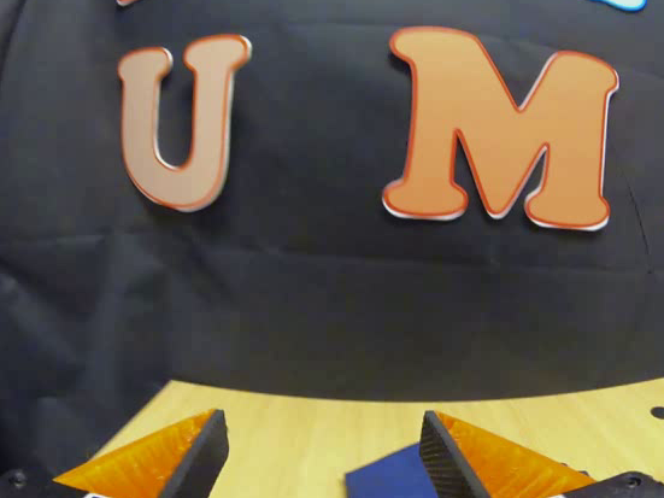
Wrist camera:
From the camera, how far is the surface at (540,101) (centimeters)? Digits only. 35.2
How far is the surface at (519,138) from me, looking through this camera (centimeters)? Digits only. 37.2
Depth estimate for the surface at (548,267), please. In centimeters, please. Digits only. 42.3
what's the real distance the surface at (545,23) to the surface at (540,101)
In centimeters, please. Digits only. 11.3
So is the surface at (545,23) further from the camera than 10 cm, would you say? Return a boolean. True
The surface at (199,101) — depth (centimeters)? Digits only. 39.0
